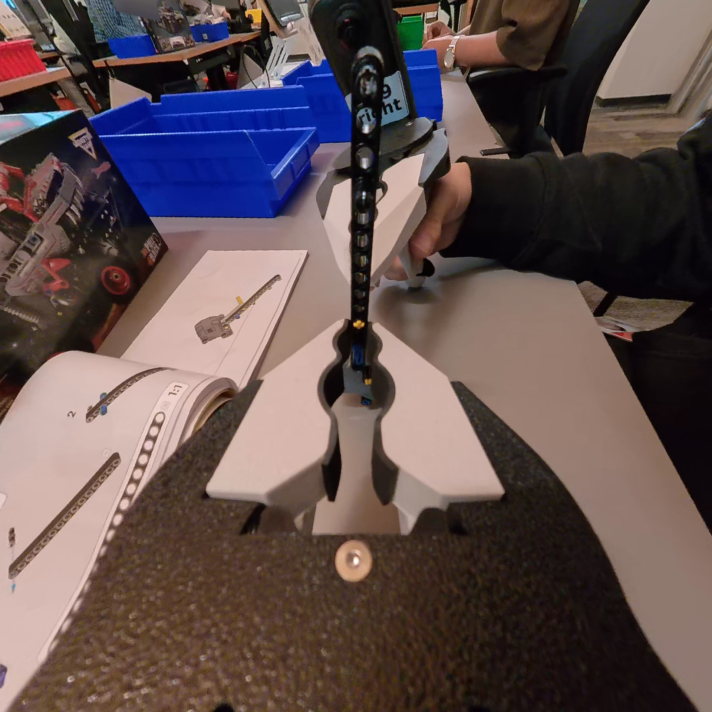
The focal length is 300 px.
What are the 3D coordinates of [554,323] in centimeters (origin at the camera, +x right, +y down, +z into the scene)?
(16.6, -2.7, 25.0)

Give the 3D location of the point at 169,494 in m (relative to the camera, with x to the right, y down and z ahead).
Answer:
(-0.040, 0.030, 0.064)

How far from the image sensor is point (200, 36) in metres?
2.629

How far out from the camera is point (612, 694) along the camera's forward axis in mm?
38

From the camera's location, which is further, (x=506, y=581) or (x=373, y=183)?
(x=373, y=183)

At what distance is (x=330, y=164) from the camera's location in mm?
517

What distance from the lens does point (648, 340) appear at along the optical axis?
10.80 inches

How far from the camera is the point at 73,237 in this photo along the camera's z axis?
10.01 inches

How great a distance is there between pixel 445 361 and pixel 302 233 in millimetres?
253

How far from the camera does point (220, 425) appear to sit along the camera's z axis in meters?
0.080

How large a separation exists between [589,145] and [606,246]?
3.034 m

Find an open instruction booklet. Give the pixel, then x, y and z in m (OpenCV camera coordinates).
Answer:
[58,481], at (-0.172, 0.073, 0.173)

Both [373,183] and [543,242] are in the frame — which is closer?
[373,183]

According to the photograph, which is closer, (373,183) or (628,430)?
(373,183)

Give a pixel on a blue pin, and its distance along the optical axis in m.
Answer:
(358, 354), 0.142 m

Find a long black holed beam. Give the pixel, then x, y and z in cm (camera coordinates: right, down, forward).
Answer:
[362, 231], at (0.2, -4.2, 10.0)

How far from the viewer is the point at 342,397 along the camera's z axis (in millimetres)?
221

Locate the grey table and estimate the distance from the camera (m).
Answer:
(501, 366), 0.227 m

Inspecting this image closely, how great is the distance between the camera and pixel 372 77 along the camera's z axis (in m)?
0.071

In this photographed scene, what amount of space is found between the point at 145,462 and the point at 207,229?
0.337 meters

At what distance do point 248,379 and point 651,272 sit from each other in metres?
0.370
